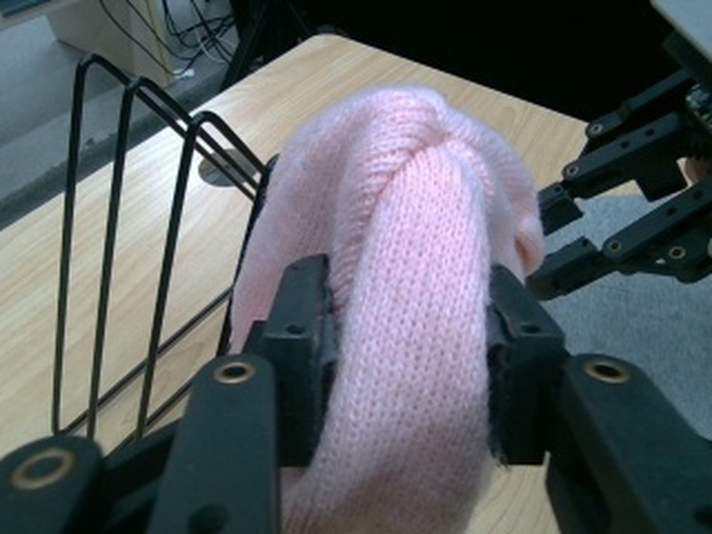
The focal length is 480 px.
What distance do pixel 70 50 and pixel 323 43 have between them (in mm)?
1518

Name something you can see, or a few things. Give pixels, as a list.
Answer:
- wire rack (139, 223)
- pink hat (406, 223)

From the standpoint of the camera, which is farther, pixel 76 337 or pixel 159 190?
pixel 159 190

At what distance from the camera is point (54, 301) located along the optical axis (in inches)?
12.15

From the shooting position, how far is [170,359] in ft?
0.940

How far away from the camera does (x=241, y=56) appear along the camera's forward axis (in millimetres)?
1294

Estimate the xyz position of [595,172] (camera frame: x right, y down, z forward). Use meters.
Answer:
(0.107, -0.042, 0.218)

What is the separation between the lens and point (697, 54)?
0.537 ft

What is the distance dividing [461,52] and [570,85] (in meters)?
0.275

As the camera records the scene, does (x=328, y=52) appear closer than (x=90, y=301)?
No

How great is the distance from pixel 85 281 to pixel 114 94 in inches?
54.70

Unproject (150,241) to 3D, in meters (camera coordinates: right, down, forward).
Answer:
(-0.150, -0.019, 0.346)

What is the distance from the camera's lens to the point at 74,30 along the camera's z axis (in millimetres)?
1562

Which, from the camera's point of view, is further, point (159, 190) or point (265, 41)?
point (265, 41)

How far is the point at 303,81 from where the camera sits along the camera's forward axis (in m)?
0.492

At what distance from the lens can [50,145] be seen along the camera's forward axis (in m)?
1.299

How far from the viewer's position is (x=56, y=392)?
238 mm

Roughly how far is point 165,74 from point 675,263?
1.605 m
